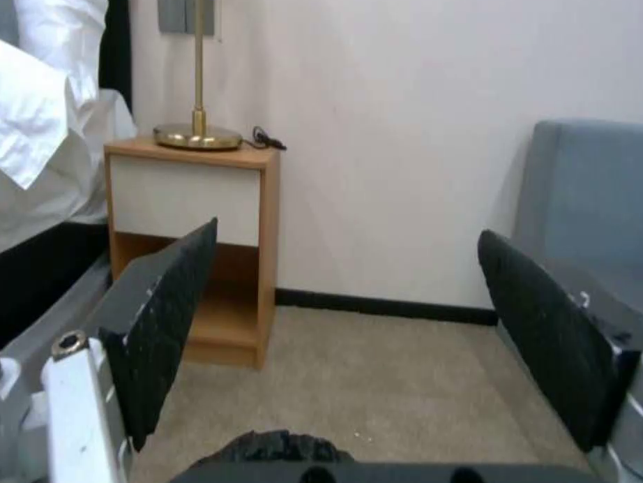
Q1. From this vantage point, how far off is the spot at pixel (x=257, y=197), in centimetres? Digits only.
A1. 83.6

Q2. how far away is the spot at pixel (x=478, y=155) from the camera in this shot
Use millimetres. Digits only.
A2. 1131

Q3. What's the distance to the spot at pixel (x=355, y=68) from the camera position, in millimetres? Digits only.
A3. 1083

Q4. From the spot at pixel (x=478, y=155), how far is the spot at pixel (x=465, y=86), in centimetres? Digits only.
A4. 17.5

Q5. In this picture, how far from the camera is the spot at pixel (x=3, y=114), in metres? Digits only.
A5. 0.523

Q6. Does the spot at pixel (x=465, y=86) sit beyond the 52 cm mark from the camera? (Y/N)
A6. Y

